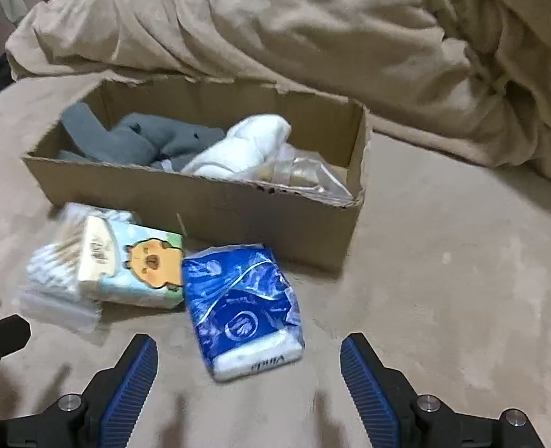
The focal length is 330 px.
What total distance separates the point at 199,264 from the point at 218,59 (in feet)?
0.935

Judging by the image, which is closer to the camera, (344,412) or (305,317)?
(344,412)

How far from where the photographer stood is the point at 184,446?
14.1 cm

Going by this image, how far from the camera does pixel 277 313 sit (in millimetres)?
175

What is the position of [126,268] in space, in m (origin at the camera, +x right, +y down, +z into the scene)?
(-0.083, 0.024, 0.166)

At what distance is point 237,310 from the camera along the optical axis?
17.2cm

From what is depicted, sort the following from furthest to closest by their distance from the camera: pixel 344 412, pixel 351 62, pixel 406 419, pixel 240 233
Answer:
pixel 351 62 > pixel 240 233 > pixel 344 412 > pixel 406 419

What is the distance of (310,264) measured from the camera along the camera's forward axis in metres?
0.216

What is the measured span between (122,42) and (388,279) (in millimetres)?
467

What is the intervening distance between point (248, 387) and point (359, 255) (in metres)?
0.123

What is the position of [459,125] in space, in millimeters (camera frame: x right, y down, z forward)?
(218, -119, 328)

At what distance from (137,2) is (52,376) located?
478mm

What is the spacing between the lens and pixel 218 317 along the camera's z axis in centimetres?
16.7

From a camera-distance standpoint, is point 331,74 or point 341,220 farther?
point 331,74

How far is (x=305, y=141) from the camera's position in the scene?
10.91 inches

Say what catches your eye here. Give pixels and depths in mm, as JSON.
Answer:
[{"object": "rumpled duvet", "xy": [359, 12], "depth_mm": 275}, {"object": "white sock roll", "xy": [249, 144], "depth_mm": 228}, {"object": "bed", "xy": [491, 286], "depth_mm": 221}, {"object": "blue tissue pack", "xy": [243, 313], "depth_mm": 171}, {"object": "open cardboard box", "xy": [201, 202], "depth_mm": 191}, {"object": "cartoon animal", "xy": [143, 265], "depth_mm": 173}]

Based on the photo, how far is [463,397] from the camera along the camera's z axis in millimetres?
163

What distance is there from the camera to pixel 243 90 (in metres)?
0.258
